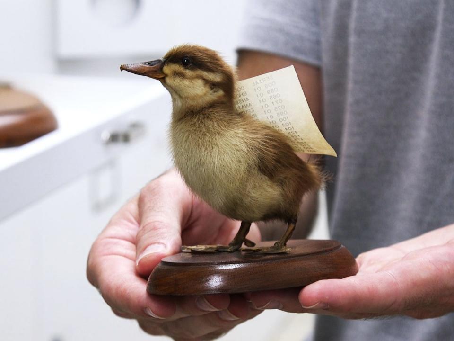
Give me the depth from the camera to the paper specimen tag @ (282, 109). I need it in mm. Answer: About 561 mm from the camera.
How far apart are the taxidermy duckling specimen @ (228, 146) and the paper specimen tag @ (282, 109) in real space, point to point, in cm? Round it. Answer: Somewhere around 4 cm.
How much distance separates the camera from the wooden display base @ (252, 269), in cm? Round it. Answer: Approximately 55 cm.
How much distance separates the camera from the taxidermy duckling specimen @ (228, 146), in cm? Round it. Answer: 57 cm or so.
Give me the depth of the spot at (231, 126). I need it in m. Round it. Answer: About 0.57 m from the camera.
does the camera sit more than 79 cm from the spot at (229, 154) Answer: nope
